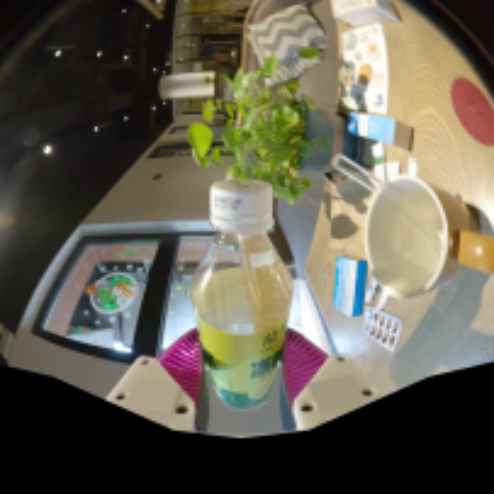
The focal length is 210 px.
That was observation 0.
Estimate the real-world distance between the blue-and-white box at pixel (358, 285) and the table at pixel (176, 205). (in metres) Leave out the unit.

1.877

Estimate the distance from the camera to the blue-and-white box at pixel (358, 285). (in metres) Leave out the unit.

0.328

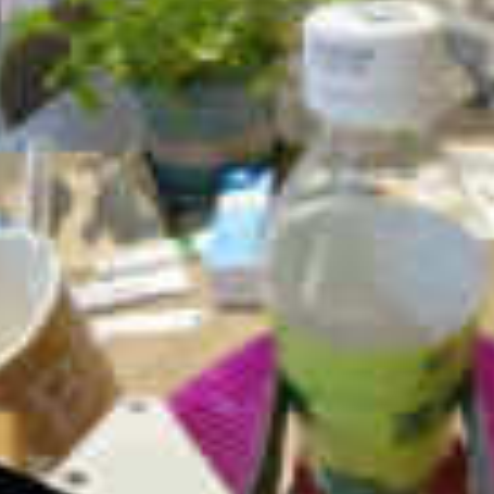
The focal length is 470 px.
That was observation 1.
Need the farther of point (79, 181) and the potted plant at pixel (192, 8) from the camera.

point (79, 181)

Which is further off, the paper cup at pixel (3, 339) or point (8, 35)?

point (8, 35)

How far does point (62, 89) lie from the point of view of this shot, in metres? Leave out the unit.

1.272

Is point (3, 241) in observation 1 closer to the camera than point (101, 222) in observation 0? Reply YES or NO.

YES

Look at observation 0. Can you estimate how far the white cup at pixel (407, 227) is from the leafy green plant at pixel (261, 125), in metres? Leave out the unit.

0.238

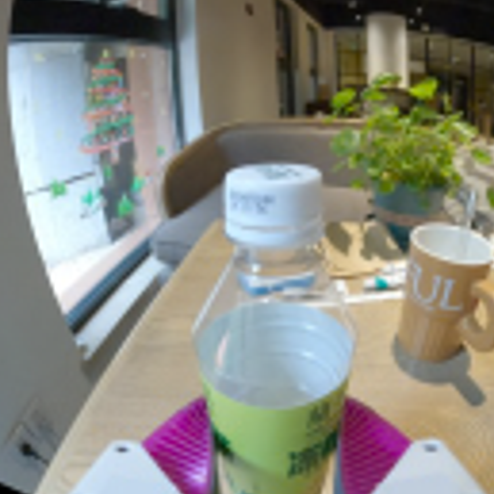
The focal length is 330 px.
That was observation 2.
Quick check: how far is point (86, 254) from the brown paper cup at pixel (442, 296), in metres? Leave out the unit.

1.165

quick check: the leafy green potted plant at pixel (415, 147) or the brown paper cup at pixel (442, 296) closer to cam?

brown paper cup

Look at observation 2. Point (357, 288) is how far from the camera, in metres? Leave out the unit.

0.442

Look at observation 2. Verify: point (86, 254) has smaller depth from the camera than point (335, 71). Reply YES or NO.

YES

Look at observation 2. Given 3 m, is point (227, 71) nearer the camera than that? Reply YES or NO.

YES

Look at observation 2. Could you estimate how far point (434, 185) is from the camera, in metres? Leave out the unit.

0.479

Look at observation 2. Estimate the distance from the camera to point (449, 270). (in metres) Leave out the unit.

0.251

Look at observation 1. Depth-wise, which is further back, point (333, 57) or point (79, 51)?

point (79, 51)

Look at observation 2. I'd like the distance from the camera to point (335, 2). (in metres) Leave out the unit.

3.925

